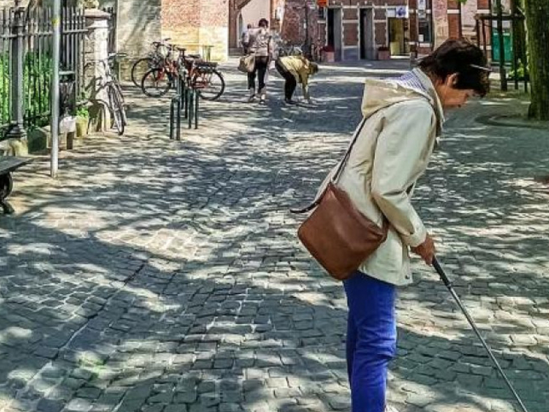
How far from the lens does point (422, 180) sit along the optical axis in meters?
10.3

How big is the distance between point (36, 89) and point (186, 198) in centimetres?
393

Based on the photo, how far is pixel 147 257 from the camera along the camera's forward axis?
699 centimetres

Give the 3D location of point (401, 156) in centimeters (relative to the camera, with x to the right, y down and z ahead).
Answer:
(44, -18, 308)

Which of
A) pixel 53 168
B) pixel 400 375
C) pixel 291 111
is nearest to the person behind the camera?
pixel 400 375

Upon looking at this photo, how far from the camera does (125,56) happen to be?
2598 centimetres

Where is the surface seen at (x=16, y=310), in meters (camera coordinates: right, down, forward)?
(-1.65, 0.67, 5.52)

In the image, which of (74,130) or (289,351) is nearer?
(289,351)

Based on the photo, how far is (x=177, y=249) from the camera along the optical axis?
7313mm

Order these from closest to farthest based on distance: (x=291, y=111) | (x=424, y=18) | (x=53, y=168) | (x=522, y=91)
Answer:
(x=53, y=168)
(x=291, y=111)
(x=522, y=91)
(x=424, y=18)

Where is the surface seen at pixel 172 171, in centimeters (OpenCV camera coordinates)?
(-129, -44, 1103)

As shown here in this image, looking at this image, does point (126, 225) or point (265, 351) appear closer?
point (265, 351)

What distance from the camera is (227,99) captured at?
2163 centimetres

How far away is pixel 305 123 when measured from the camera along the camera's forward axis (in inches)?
645

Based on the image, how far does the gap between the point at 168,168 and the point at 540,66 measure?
832 centimetres

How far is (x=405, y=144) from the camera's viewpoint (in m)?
3.08

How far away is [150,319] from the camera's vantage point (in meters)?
5.51

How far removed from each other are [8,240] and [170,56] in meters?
15.4

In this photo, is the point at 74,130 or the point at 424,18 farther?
the point at 424,18

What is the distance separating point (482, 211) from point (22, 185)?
5004mm

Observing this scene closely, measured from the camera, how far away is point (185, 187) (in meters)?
10.0

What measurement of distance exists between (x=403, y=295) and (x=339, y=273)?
2.86 m

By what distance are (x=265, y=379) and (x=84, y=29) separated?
10.1 metres
